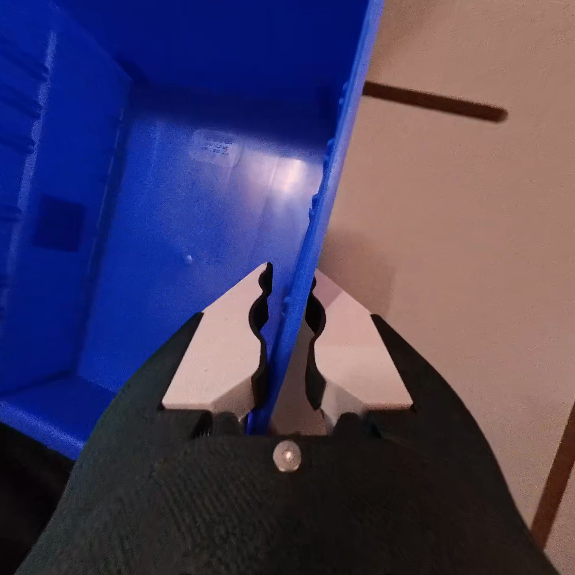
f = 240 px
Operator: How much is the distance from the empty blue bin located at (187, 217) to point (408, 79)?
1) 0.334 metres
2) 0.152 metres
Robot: 1)
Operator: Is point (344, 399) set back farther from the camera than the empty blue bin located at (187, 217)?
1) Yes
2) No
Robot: 2)
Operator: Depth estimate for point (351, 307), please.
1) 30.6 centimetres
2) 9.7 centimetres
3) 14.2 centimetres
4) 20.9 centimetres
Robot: 2)
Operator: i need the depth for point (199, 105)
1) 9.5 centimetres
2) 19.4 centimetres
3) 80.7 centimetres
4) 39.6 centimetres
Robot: 2)
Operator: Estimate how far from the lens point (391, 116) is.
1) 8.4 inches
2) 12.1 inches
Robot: 2)
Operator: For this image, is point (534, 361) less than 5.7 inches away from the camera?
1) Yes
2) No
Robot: 2)
